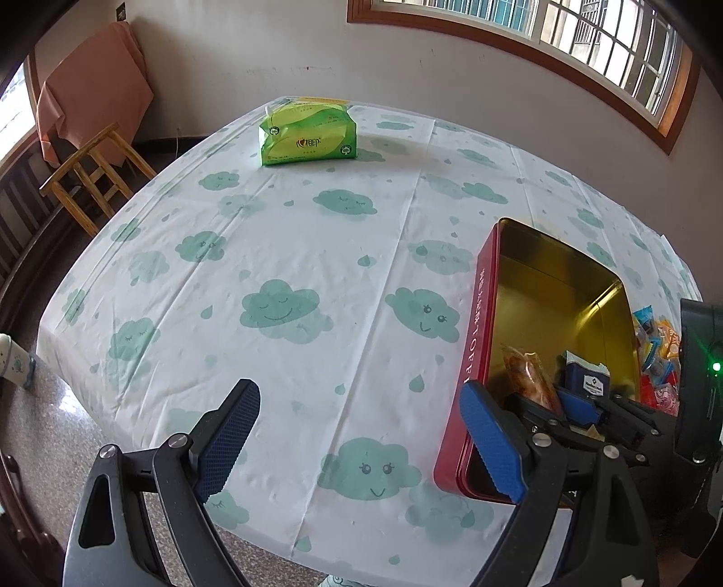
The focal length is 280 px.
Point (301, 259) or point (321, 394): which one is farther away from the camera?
point (301, 259)
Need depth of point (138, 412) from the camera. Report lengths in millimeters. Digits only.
163
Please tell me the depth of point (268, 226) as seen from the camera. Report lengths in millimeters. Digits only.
272
